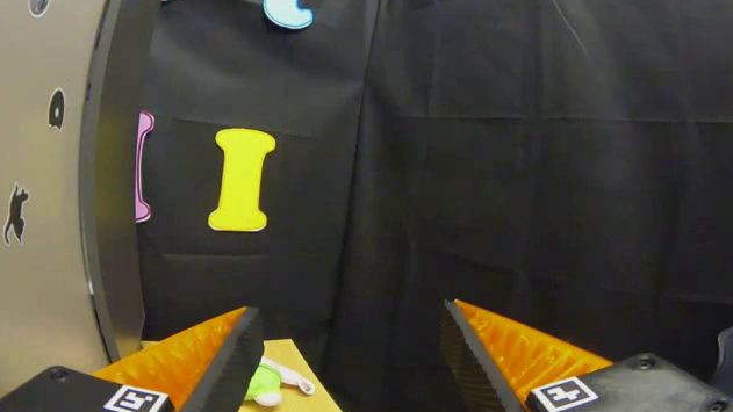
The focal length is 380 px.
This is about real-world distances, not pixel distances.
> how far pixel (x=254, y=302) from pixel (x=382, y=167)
approx. 60.9 cm
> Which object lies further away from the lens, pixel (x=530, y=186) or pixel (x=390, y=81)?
pixel (x=390, y=81)
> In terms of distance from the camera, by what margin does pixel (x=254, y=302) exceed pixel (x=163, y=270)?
approx. 16.9 cm
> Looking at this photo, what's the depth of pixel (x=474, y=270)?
approx. 83.8 cm
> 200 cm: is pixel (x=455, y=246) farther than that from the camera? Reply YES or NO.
NO
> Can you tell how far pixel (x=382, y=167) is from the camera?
approx. 107.2 cm
